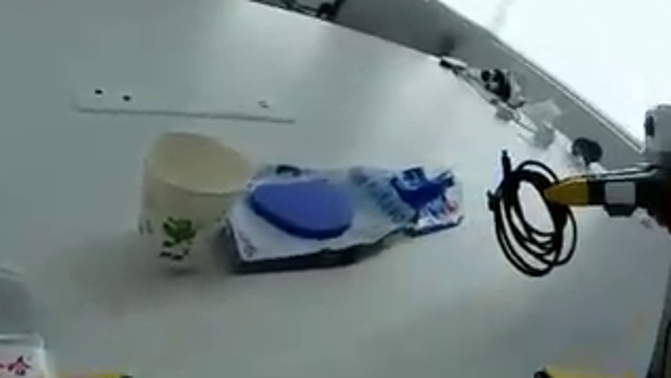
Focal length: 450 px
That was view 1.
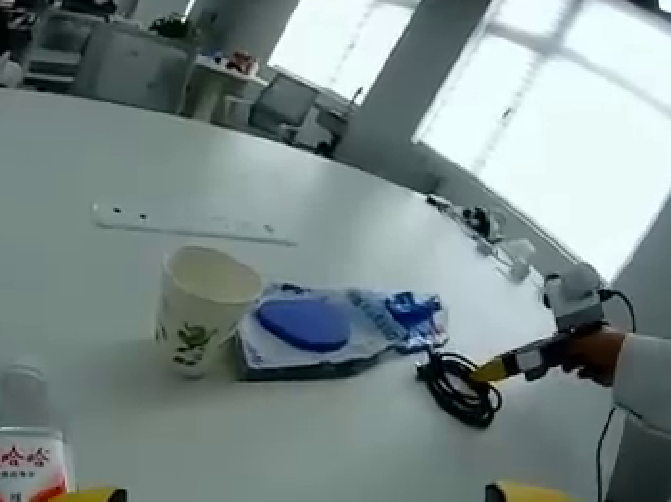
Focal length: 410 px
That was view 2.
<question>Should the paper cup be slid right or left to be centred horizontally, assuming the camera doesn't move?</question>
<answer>right</answer>
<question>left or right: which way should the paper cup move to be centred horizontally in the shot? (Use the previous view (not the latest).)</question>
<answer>right</answer>
